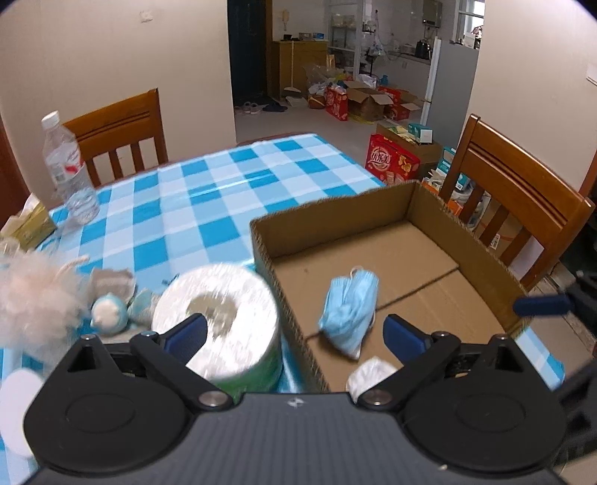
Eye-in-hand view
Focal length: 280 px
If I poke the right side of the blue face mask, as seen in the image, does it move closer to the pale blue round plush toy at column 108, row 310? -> yes
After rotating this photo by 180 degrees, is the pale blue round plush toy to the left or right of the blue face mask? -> right
